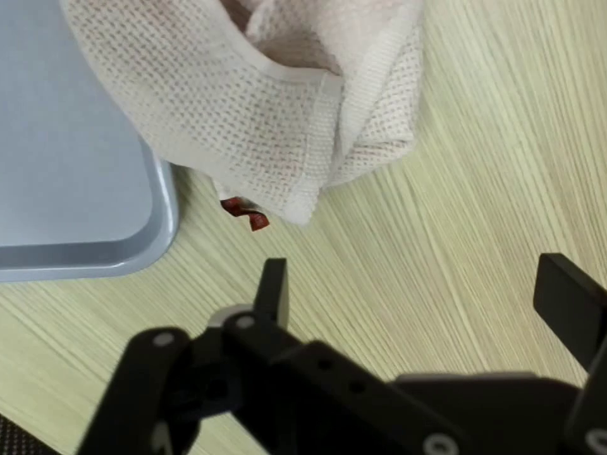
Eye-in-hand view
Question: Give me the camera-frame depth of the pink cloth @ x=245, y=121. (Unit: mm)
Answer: 230mm

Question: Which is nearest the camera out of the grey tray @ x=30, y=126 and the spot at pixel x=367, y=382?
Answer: the spot at pixel x=367, y=382

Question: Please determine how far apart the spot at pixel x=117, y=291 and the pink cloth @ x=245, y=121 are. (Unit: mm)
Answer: 200mm

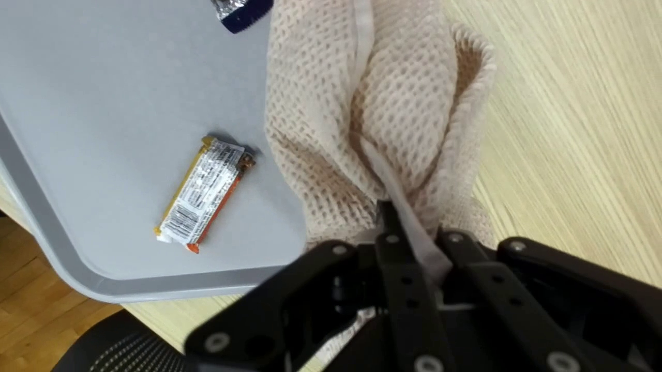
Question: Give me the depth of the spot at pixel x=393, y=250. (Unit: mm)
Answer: 117mm

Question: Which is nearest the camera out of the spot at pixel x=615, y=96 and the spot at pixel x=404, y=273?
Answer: the spot at pixel x=404, y=273

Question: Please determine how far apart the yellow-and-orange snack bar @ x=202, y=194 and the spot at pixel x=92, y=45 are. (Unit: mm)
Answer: 148mm

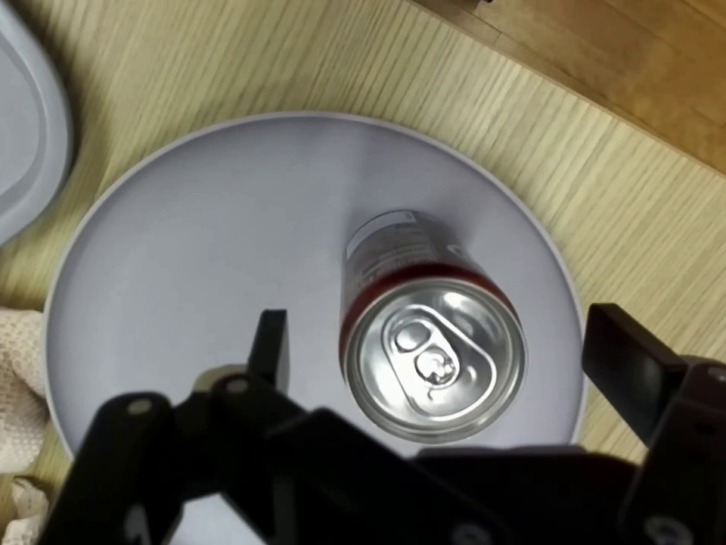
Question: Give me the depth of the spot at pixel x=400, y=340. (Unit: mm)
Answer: 165mm

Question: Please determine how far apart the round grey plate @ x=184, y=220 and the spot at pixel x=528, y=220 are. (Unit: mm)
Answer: 157mm

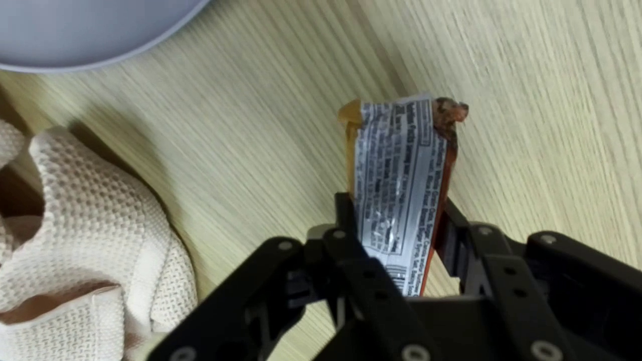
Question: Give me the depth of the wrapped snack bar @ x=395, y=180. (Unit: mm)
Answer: 141mm

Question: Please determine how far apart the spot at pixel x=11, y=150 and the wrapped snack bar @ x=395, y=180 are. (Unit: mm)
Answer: 210mm

